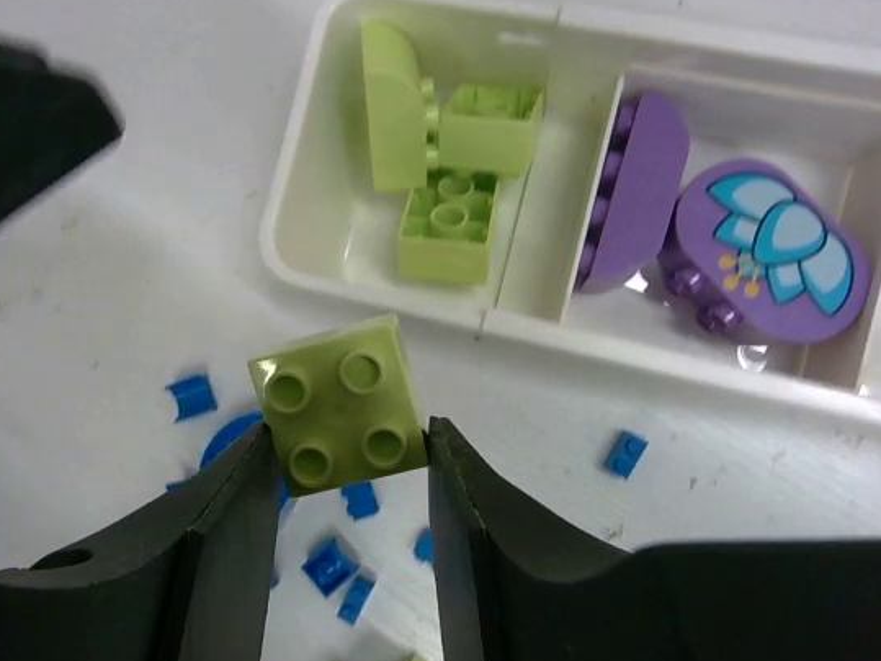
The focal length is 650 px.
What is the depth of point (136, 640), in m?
0.06
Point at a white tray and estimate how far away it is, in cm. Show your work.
Pixel: (808, 107)
Endpoints: (575, 353), (621, 13)
Span in pixels = √((621 - 575)² + (353 - 13)²) = 343 px
True span ≈ 9.8 cm
Depth = focal length · true span / span in pixels = 650 · 9.8 / 343 = 18.6 cm
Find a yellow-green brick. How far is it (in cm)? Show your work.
Pixel: (335, 398)
Endpoints: (320, 335), (357, 481)
Span in pixels = √((357 - 320)² + (481 - 335)²) = 151 px
True span ≈ 3.2 cm
Depth = focal length · true span / span in pixels = 650 · 3.2 / 151 = 13.8 cm
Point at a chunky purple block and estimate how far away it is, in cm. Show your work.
Pixel: (644, 164)
Endpoints: (612, 286), (662, 95)
Span in pixels = √((662 - 612)² + (286 - 95)²) = 197 px
True span ≈ 6.2 cm
Depth = focal length · true span / span in pixels = 650 · 6.2 / 197 = 20.5 cm
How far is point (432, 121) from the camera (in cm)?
21.2
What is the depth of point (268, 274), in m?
0.27
